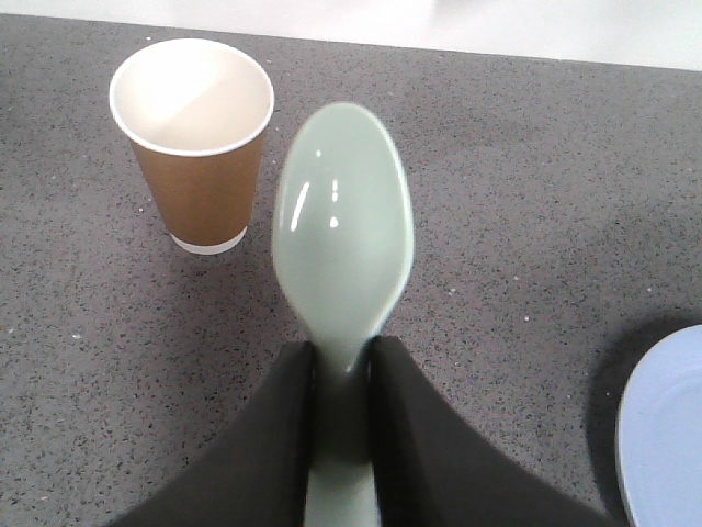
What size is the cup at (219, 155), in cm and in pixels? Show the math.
True size: about 12.5 cm
Opposite edges: (164, 42), (250, 219)
Size in the image = sqrt((250 - 164)^2 + (219 - 42)^2) = 197 px
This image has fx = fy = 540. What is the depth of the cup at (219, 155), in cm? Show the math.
Distance = focal length * true size / size in the image = 540 * 12.5 / 197 = 34.3 cm
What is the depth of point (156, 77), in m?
0.33
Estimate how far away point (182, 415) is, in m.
0.34
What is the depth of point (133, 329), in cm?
36.3
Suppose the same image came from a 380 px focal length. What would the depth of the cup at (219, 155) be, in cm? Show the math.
Distance = focal length * true size / size in the image = 380 * 12.5 / 197 = 24.1 cm
